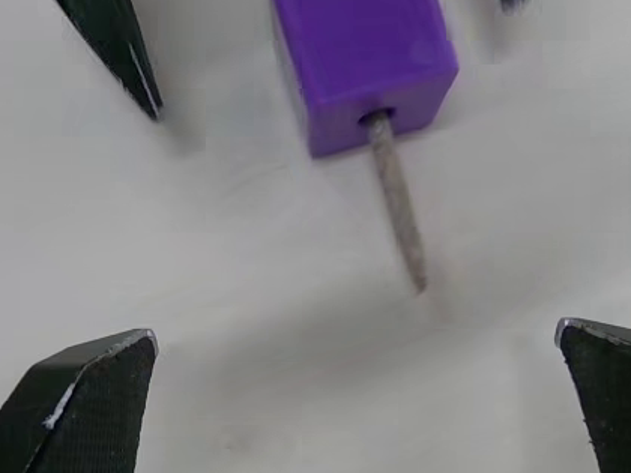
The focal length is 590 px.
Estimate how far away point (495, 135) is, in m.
0.125
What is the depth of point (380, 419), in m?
0.119
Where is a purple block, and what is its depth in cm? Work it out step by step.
Position in the image: (367, 45)
Endpoints: (289, 61), (444, 19)
Size in pixels = sqrt((444 - 289)^2 + (61 - 19)^2) = 161 px
Real size: about 2.8 cm
Depth = focal length * real size / size in pixels = 590 * 2.8 / 161 = 10.3 cm
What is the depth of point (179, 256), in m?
0.125
